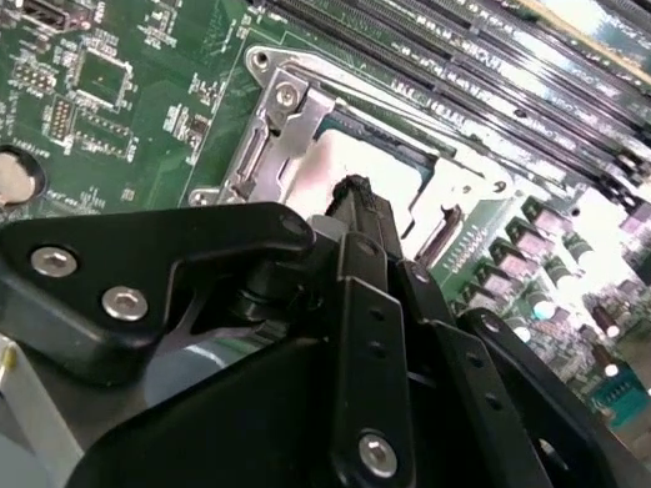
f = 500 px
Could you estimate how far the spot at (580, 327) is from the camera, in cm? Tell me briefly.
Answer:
The distance from the camera to the spot at (580, 327) is 21.3 cm.
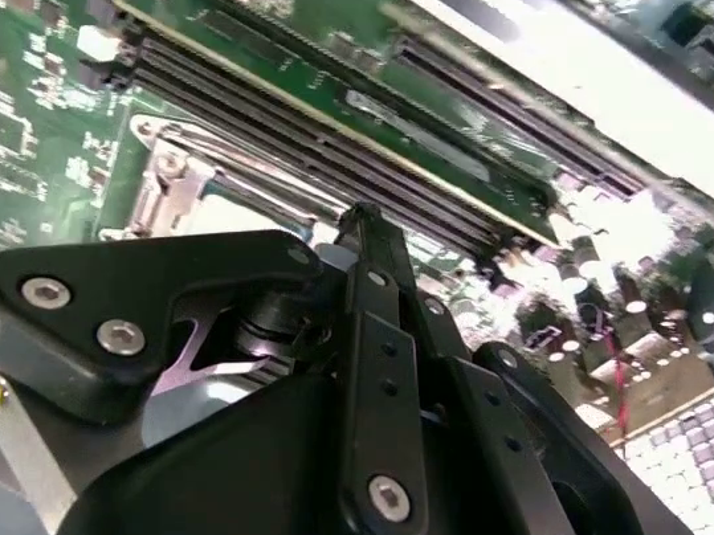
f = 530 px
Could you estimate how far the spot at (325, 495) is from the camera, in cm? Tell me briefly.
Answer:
The distance from the camera to the spot at (325, 495) is 6.6 cm.
